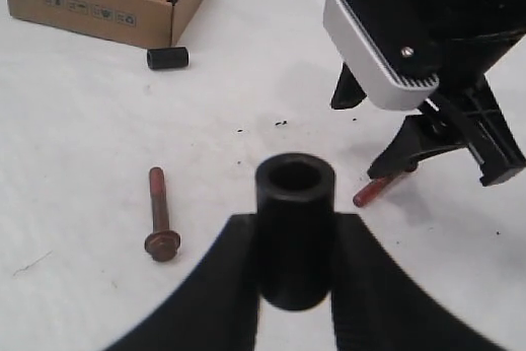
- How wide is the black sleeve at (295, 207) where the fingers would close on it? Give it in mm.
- From the image, the width of the black sleeve at (295, 207) is estimated at 17 millimeters.
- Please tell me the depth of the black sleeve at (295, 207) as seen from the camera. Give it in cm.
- Looking through the camera, the black sleeve at (295, 207) is about 10.2 centimeters away.
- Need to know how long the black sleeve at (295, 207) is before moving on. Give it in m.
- The true length of the black sleeve at (295, 207), not its pixel size, is 0.035 meters.
